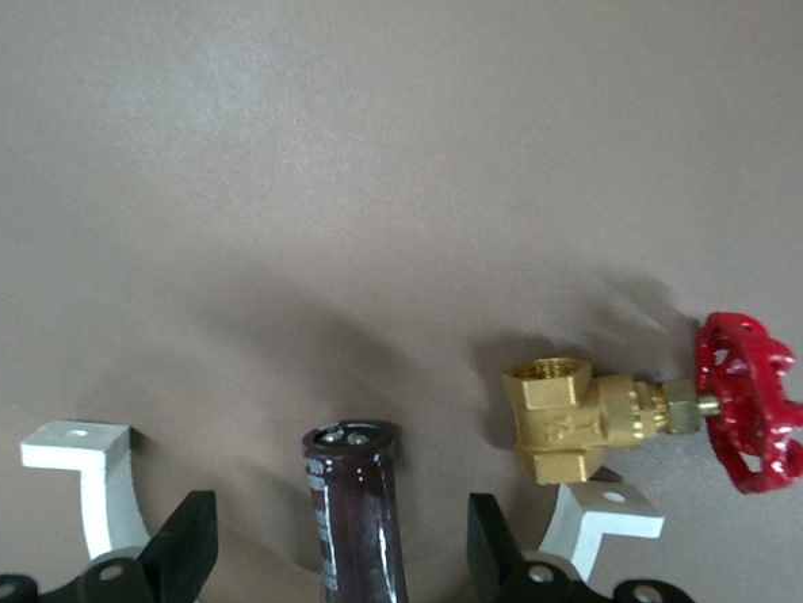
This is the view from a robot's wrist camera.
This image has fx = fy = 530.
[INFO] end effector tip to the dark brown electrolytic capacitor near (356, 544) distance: 0.8 cm.
